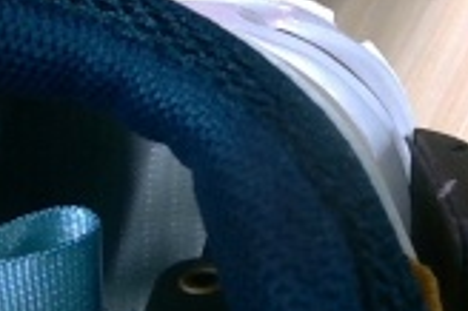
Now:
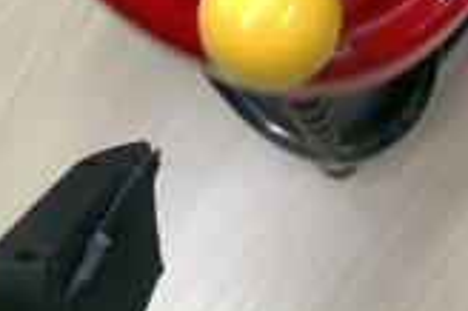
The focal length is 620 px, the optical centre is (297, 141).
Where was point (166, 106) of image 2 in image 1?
hidden
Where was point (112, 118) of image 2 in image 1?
hidden
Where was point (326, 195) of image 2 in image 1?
hidden
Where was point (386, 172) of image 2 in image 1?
hidden
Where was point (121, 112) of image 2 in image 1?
hidden
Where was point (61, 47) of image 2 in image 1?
out of view
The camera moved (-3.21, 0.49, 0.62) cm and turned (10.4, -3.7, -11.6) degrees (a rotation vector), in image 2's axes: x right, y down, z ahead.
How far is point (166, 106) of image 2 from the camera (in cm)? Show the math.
In image 1: hidden, so can't triangulate
Depth by eye ≈ 49.1 cm
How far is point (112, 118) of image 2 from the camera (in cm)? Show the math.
In image 1: hidden, so can't triangulate
Depth by eye ≈ 49.4 cm
